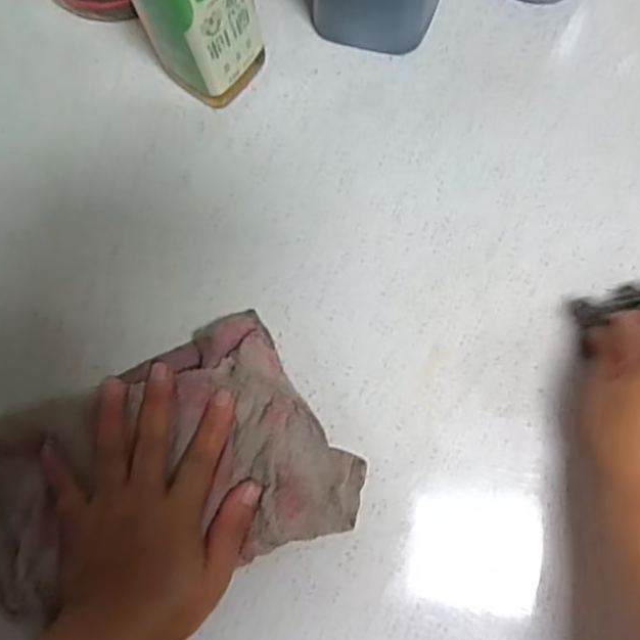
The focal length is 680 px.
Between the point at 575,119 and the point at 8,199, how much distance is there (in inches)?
16.26

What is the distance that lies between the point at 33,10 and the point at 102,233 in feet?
0.603

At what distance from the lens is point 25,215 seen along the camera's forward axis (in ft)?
1.589

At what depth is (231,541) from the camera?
0.423 m

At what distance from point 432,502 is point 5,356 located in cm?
29.5

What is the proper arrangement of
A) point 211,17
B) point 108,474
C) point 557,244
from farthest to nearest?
1. point 557,244
2. point 108,474
3. point 211,17

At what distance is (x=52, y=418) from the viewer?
441 mm

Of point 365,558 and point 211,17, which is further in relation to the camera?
point 365,558

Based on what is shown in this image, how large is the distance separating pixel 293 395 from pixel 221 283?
0.092 metres

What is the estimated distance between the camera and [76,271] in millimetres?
476

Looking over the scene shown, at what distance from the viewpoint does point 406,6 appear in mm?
424

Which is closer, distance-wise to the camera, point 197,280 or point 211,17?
point 211,17

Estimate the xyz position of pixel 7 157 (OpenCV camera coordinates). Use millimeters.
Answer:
(-220, -117, 488)

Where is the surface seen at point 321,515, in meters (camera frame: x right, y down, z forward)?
(0.003, 0.117, 0.425)

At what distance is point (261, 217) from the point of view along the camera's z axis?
1.559ft

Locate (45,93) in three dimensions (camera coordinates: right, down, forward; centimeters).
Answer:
(-19.7, -16.6, 49.2)

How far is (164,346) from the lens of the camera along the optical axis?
464mm

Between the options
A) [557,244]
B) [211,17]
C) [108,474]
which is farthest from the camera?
[557,244]

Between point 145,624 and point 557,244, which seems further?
point 557,244

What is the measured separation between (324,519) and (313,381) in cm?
8.7

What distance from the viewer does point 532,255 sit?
469mm

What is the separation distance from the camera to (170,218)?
0.477 metres

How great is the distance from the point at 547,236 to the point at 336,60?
7.93 inches
